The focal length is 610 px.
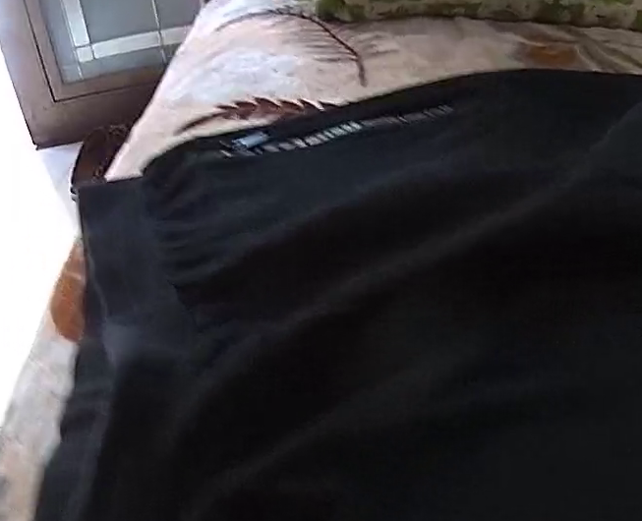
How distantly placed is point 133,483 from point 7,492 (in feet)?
0.270

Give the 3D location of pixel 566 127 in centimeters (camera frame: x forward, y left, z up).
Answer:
(31.9, -13.6, 8.0)

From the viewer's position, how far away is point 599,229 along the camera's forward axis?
228mm

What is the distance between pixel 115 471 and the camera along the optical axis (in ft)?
0.564

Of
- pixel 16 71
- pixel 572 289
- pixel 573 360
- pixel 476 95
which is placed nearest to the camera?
pixel 573 360

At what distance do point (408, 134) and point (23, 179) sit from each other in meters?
1.211

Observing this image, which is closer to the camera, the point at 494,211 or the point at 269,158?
the point at 494,211

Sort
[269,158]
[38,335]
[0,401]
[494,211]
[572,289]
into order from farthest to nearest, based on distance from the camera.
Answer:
[0,401] → [269,158] → [38,335] → [494,211] → [572,289]

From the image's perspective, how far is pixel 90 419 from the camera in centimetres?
20.6

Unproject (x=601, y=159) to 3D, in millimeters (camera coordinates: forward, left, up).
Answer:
(259, -128, 52)

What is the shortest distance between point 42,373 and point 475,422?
0.190m

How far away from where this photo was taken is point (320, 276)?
0.735ft

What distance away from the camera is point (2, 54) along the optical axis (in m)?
1.231

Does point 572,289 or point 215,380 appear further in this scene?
point 572,289

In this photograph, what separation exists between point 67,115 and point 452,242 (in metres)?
1.344

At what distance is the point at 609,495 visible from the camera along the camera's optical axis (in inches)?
6.35

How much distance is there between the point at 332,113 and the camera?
344mm

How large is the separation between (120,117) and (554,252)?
129.6 cm

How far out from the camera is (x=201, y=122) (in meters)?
0.382

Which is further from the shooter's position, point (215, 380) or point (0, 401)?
point (0, 401)

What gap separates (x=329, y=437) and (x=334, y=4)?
1.305ft

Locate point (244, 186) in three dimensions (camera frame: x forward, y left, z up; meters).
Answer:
(0.291, 0.037, 0.036)

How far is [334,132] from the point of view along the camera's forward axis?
0.333 metres
